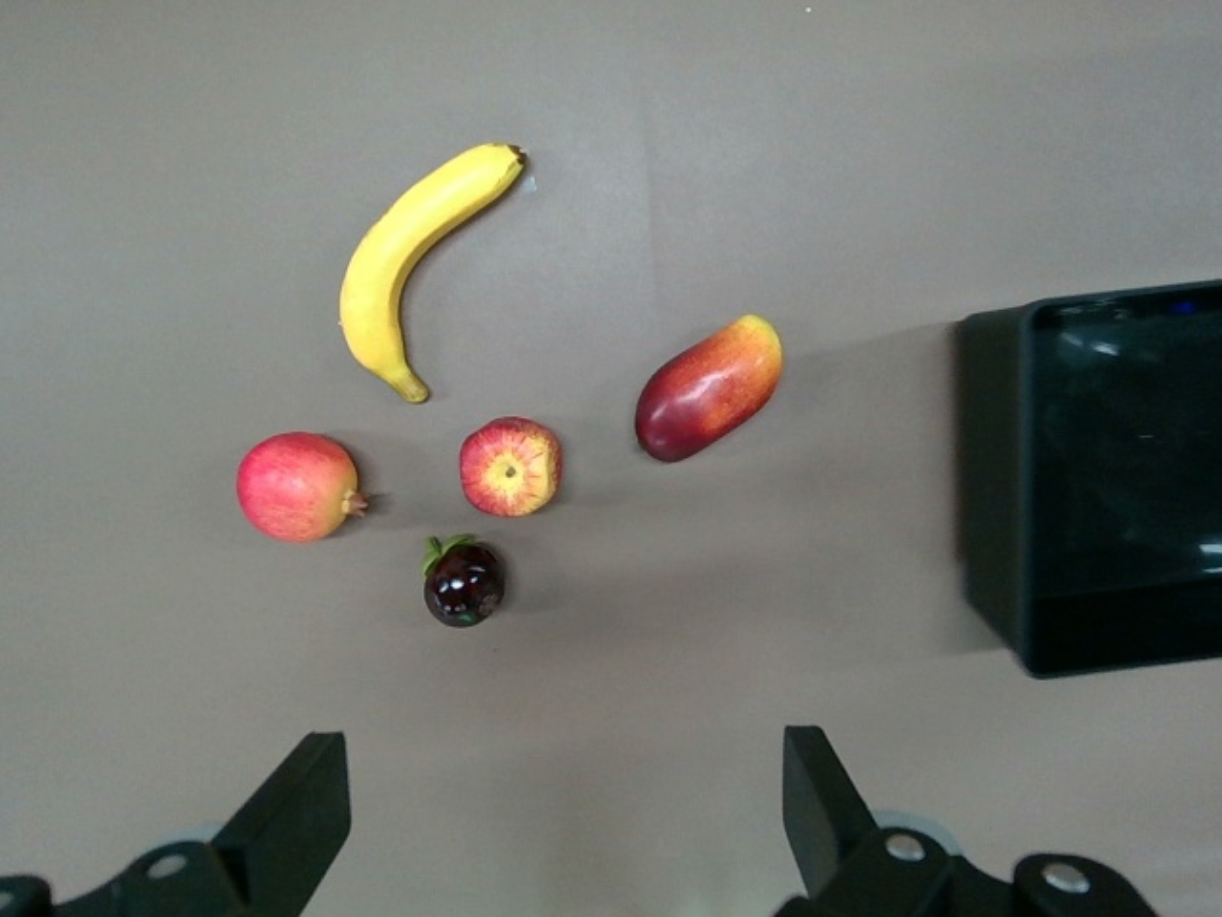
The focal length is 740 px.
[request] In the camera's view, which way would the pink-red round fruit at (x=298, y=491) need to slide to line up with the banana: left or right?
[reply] right
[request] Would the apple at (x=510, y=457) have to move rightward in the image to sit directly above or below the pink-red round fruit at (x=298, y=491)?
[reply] no
